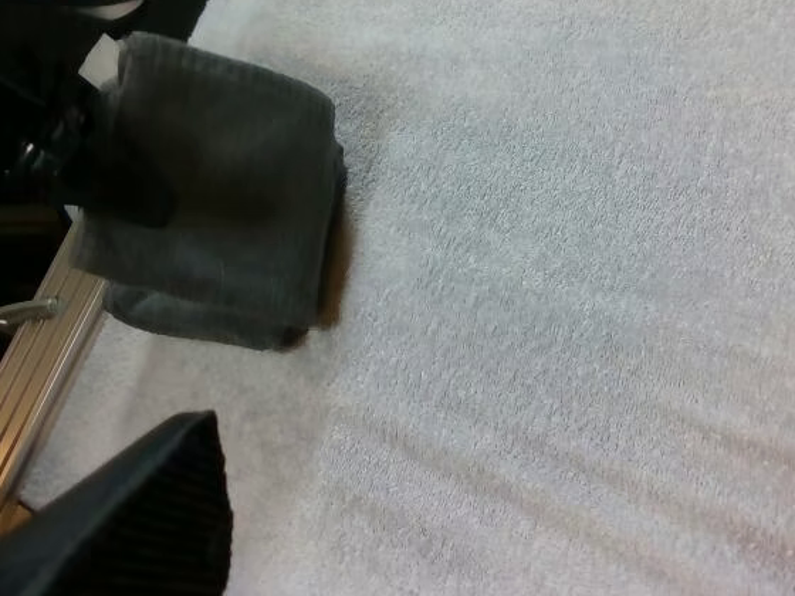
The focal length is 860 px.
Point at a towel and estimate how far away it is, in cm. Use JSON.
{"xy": [237, 135], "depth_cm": 52.8}
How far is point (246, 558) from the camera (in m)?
0.541
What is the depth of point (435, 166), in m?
0.589
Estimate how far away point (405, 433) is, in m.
0.521
